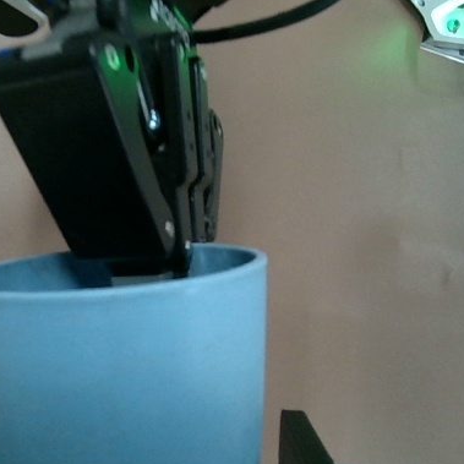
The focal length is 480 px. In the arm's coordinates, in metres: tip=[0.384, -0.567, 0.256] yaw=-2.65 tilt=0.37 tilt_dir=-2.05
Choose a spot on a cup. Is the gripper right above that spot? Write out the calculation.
Cup: at (121, 413)
Going straight down, the gripper lands at: (139, 438)
Error right in the picture ≈ -0.019 m
Error up in the picture ≈ 0.020 m
Picture right, in the arm's axes = (cos(yaw), sin(yaw)) = (cos(-2.65), sin(-2.65)) = (-0.882, -0.472)
Picture up, in the arm's axes = (-sin(yaw), cos(yaw)) = (0.472, -0.882)
Move = error right × picture right + error up × picture up = -0.019 × (-0.882, -0.472) + 0.020 × (0.472, -0.882) = (0.026, -0.009) m
New position = tip + move = (0.384, -0.567) + (0.026, -0.009) = (0.410, -0.576) m
Distance to move = √(0.026² + (-0.009)²) = 0.028 m
Lined up (within 0.02 m)? 0.028 ≥ 0.02, so no
